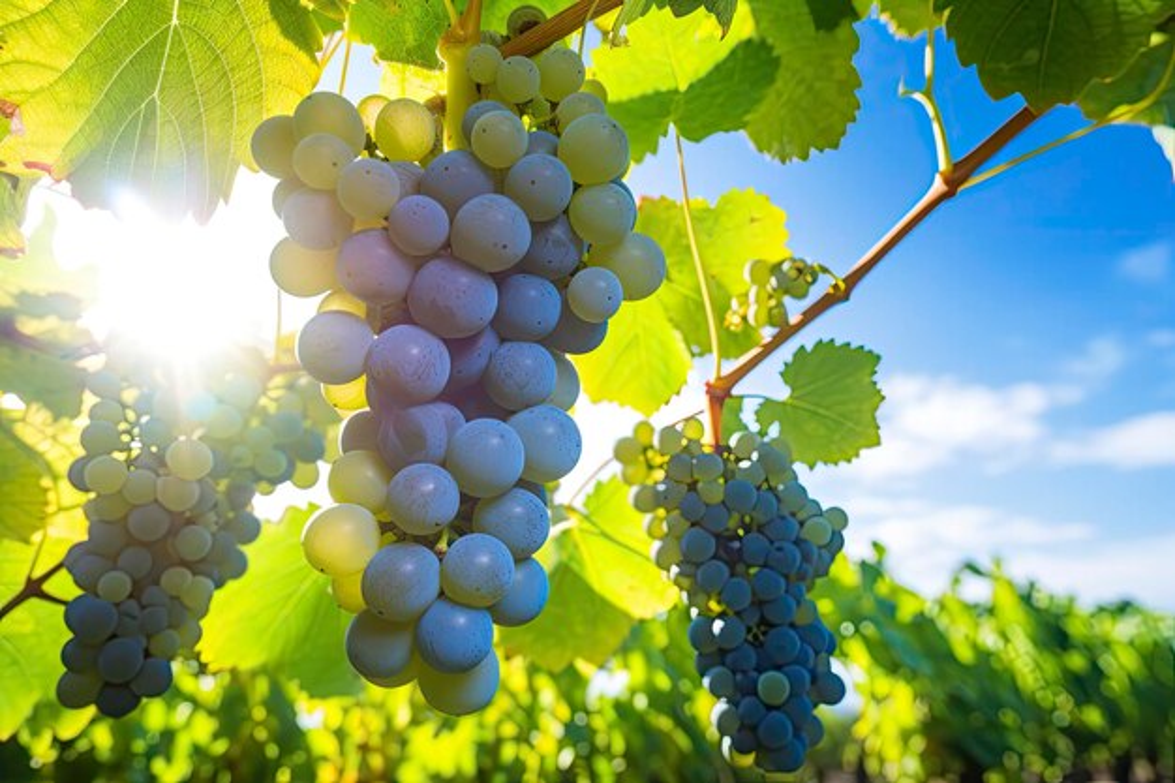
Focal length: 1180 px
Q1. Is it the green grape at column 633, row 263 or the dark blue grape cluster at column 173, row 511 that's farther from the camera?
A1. Looks like the dark blue grape cluster.

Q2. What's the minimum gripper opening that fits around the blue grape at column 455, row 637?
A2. About 1.5 cm across.

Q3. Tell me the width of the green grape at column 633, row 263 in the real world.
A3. It's about 1.6 cm across.

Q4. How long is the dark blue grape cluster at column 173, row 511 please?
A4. close to 14.3 cm

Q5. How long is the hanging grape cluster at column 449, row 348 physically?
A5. 14.3 cm, roughly.

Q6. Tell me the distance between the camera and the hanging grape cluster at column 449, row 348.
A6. That's 26.1 cm.

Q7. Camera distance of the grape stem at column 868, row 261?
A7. About 45.6 cm from the camera.

